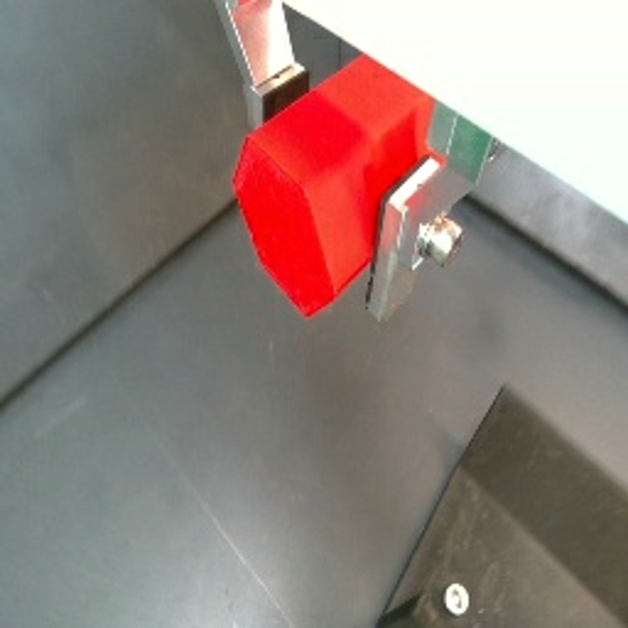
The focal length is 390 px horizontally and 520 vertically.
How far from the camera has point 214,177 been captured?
28.1 cm

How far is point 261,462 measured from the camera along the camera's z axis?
211 mm

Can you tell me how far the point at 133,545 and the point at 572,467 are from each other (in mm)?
215

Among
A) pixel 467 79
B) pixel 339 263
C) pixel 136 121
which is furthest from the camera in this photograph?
pixel 136 121

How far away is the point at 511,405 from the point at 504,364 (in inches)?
2.22

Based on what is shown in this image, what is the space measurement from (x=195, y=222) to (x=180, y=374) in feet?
0.29

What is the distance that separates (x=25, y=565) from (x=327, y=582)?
0.15 m

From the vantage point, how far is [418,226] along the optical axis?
0.11 m

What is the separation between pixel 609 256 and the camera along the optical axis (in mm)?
255

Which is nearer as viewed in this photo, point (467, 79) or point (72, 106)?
point (467, 79)

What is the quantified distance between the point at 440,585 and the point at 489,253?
0.18m

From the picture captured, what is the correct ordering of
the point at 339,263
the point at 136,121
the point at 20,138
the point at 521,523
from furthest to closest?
the point at 136,121 > the point at 20,138 > the point at 521,523 > the point at 339,263

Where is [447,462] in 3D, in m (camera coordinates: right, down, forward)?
(0.078, 0.061, 0.213)

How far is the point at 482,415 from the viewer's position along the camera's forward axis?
0.23 meters

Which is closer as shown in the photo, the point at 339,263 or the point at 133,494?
the point at 339,263

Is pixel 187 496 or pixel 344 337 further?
pixel 344 337

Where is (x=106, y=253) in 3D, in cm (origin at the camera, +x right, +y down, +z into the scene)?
(-12.7, -3.0, 24.3)

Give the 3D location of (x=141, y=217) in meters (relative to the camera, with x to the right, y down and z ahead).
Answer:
(-0.110, -0.050, 0.253)

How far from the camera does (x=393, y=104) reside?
0.12 metres

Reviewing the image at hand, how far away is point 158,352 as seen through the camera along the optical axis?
0.788 ft

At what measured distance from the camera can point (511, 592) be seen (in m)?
0.18

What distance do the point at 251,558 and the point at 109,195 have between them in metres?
0.18

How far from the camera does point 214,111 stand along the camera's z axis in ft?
0.91
